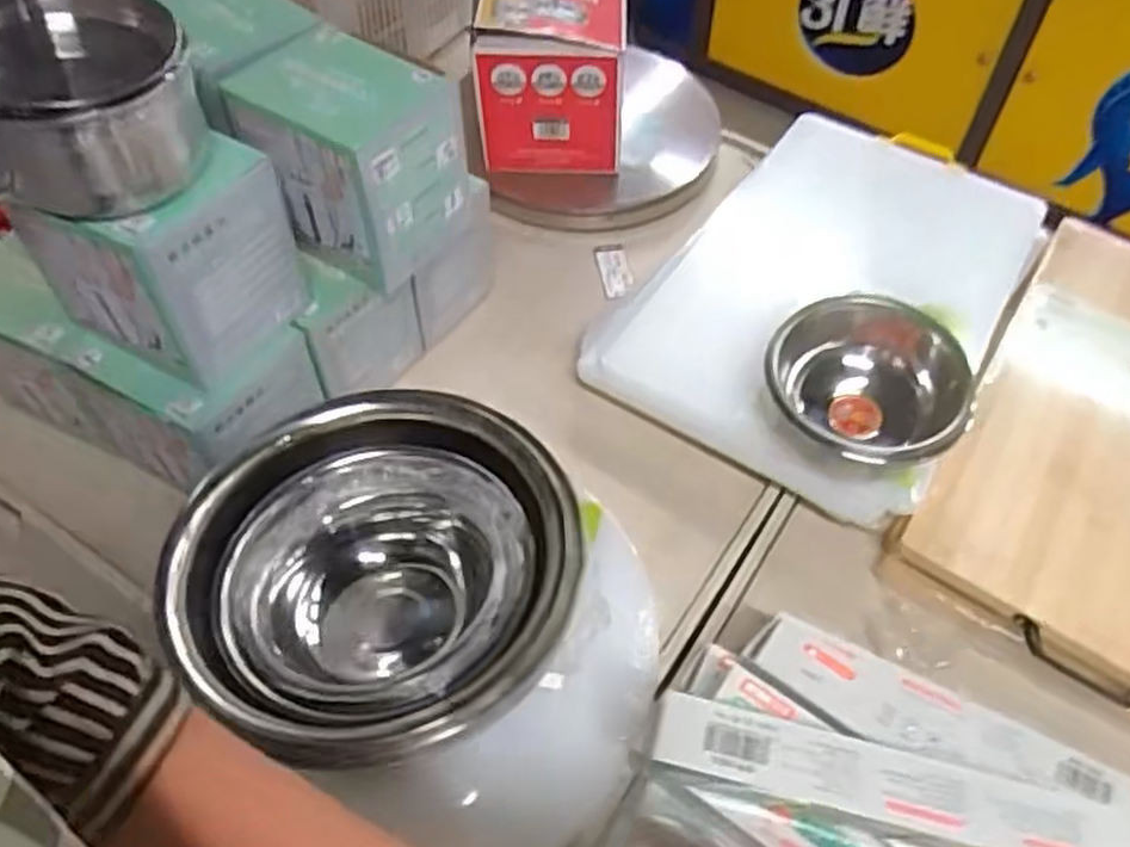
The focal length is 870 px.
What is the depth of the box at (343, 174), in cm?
80.7
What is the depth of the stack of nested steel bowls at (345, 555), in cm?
67.6
